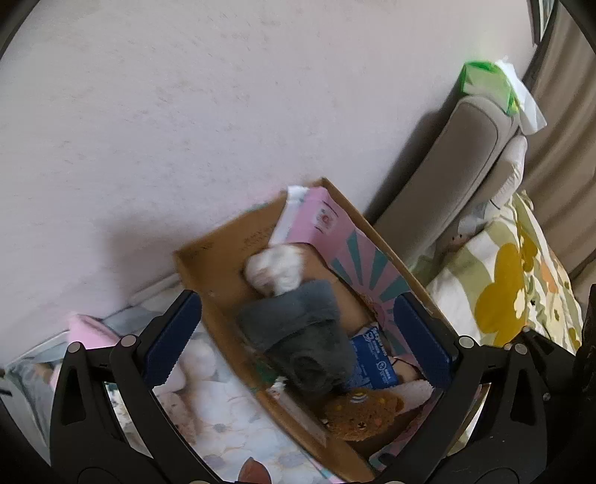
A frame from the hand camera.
What distance is the brown plush toy at (361,413) from the camera at?
[a] 56.9 centimetres [b] 17.3 centimetres [c] 31.4 centimetres [d] 103.1 centimetres
Answer:
[b] 17.3 centimetres
Is the pink carton at (317,216) in front of the open cardboard box at (209,261), as seen from the camera?
[a] No [b] Yes
Answer:
[a] No
closest to cam between pixel (395,123) and the blue packet at (373,357)?
[a] the blue packet at (373,357) [b] pixel (395,123)
Answer:
[a] the blue packet at (373,357)
Need depth of pixel (224,169) from the camera.
[a] 17.7 centimetres [b] 35.8 centimetres
Answer:
[a] 17.7 centimetres
Estimate the real-world distance between the pink carton at (317,216) and the open cardboard box at (209,261).
[a] 26.5 centimetres [b] 13.7 centimetres
Answer:
[b] 13.7 centimetres
please estimate depth for pixel (136,155)
[a] 3.8 centimetres [b] 7.9 centimetres [c] 11.5 centimetres [d] 5.5 centimetres
Answer:
[c] 11.5 centimetres
Distance between pixel (224,169) and pixel (195,143) please
[a] 0.8 centimetres [b] 1.8 centimetres [c] 8.8 centimetres [d] 4.0 centimetres
Answer:
[d] 4.0 centimetres
For this photo, is pixel (195,143) or pixel (196,62) closer to the camera?
[a] pixel (196,62) [b] pixel (195,143)
Answer:
[a] pixel (196,62)
